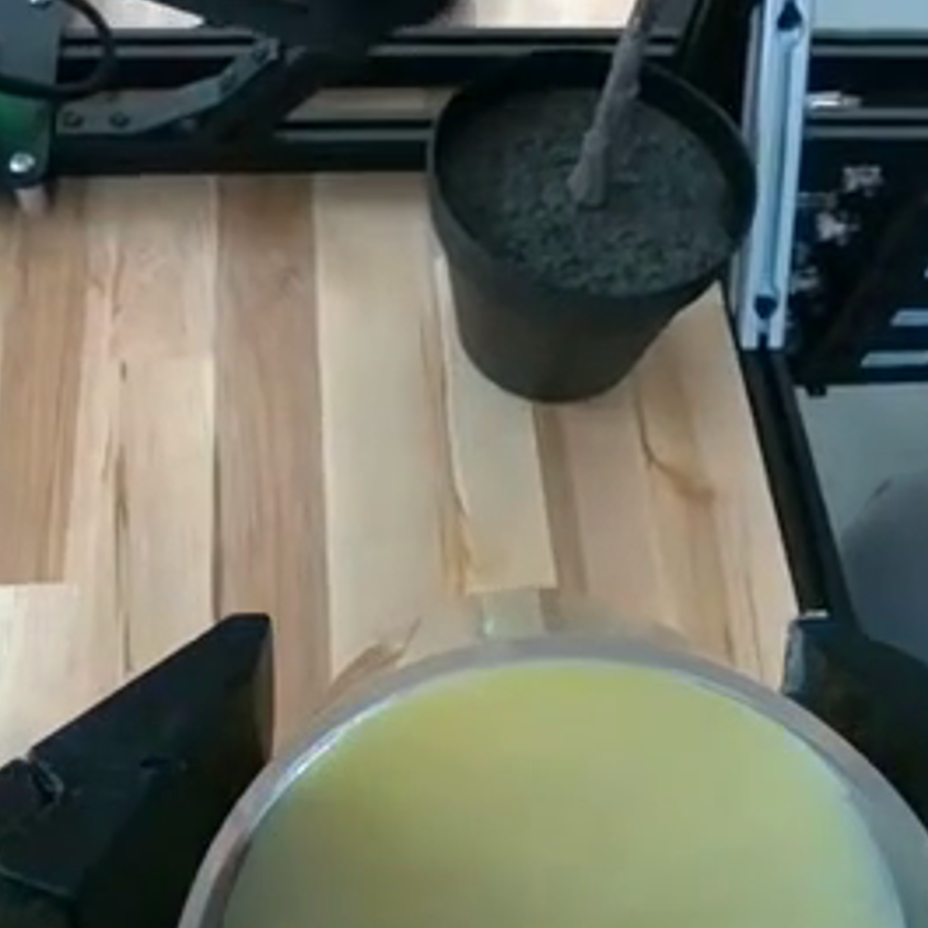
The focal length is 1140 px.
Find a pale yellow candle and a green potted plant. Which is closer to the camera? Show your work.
Pale yellow candle: at (565, 849), depth ≈ 6.8 cm
Green potted plant: at (586, 152), depth ≈ 40.3 cm
Compare the depths: 6.8 < 40.3
Answer: pale yellow candle
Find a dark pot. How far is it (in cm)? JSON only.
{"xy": [555, 341], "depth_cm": 43.6}
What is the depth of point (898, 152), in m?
0.570
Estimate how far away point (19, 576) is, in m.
0.433
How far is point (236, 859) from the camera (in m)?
0.070
